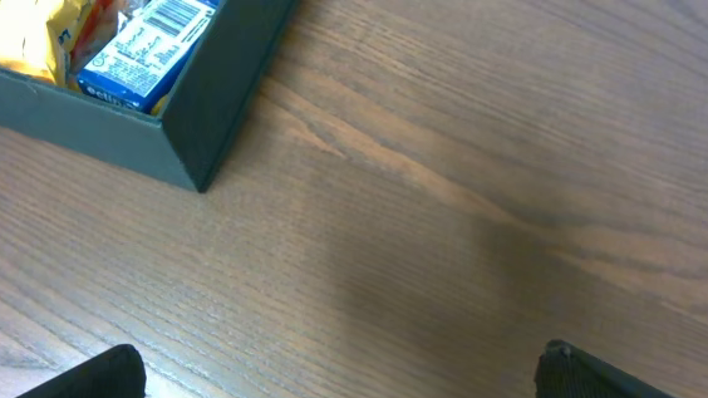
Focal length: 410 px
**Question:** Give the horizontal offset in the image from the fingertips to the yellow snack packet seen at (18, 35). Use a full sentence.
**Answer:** Laterally, the yellow snack packet seen at (18, 35) lies away from the gripper tips by 14.9 cm left.

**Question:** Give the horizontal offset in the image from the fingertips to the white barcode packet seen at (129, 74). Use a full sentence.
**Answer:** Laterally, the white barcode packet seen at (129, 74) lies away from the gripper tips by 10.0 cm left.

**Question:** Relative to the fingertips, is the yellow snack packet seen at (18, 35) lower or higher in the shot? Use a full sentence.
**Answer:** The yellow snack packet seen at (18, 35) is higher in the shot.

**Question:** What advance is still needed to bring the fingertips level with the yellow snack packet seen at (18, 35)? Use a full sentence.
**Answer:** Counting only the direction the gripper points, the yellow snack packet seen at (18, 35) is ahead of the jaw tips by 13.4 cm.

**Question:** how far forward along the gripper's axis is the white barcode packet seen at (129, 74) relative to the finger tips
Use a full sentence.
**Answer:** The approach-axis offset between the TCP and the white barcode packet seen at (129, 74) is 13.3 cm.

